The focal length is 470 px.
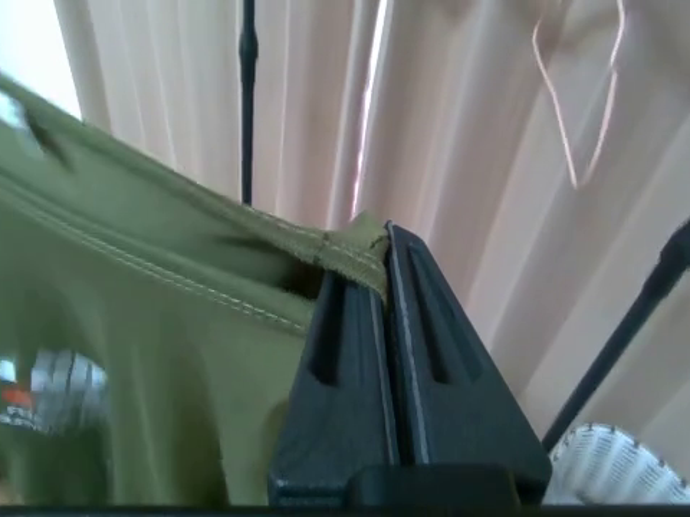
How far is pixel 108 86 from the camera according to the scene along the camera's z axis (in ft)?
4.357

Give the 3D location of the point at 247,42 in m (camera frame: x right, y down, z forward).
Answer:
(-0.193, -0.431, 0.925)

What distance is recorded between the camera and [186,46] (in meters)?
1.031

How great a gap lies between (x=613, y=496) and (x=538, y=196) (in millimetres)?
484

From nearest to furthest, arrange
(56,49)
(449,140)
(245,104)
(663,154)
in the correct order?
1. (663,154)
2. (449,140)
3. (245,104)
4. (56,49)

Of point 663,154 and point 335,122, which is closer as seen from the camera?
point 663,154

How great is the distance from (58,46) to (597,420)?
1.630 m

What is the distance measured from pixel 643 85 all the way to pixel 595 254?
0.843 feet

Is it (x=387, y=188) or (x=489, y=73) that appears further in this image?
(x=387, y=188)

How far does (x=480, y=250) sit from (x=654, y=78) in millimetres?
368

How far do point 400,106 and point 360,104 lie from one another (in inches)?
3.76

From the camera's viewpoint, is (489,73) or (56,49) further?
(56,49)

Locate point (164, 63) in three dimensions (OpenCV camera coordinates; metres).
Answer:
(-0.433, -0.468, 1.113)

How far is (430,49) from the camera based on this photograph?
71.8 centimetres

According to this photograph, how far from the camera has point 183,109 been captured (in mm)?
1144

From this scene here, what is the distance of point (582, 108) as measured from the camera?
2.106 feet

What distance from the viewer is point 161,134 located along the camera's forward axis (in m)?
1.282

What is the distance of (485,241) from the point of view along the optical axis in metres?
0.827

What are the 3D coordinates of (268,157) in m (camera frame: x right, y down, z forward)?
(-0.174, -0.229, 1.057)

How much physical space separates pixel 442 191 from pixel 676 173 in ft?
1.143

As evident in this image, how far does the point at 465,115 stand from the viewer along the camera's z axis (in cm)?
74.0

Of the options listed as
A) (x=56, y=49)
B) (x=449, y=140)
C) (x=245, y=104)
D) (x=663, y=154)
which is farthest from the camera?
(x=56, y=49)

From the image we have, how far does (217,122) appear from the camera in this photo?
110.3 centimetres
